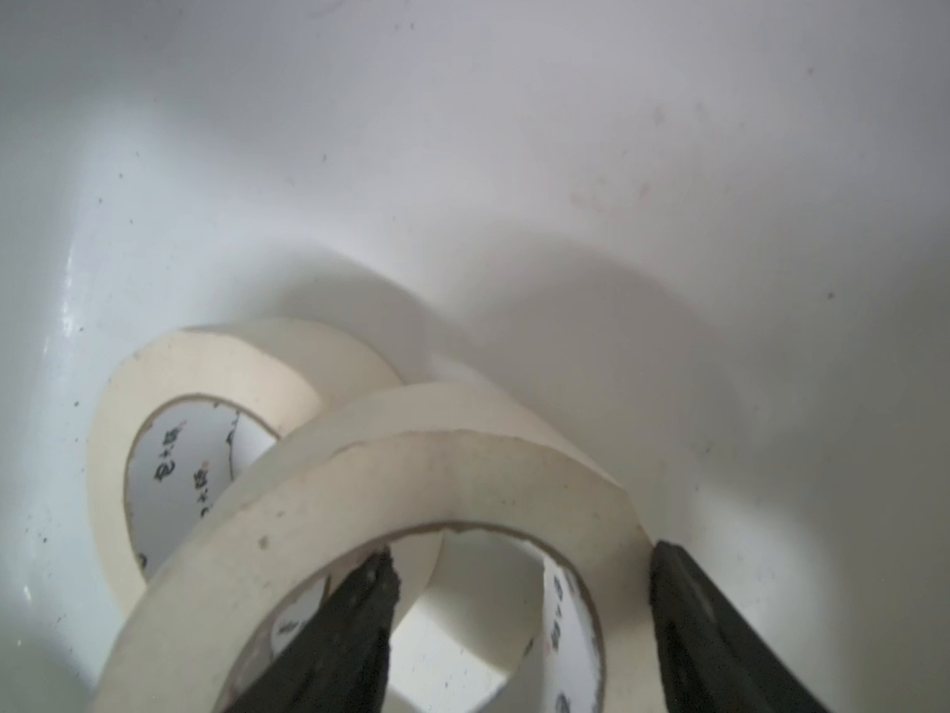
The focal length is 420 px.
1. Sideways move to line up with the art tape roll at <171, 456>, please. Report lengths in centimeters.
My estimate is 12 cm left.
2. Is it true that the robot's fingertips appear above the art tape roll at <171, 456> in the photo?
No.
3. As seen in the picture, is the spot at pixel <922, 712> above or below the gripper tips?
In the picture, the spot at pixel <922, 712> is below the gripper tips.
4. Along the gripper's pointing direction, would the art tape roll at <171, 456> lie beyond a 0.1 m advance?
no
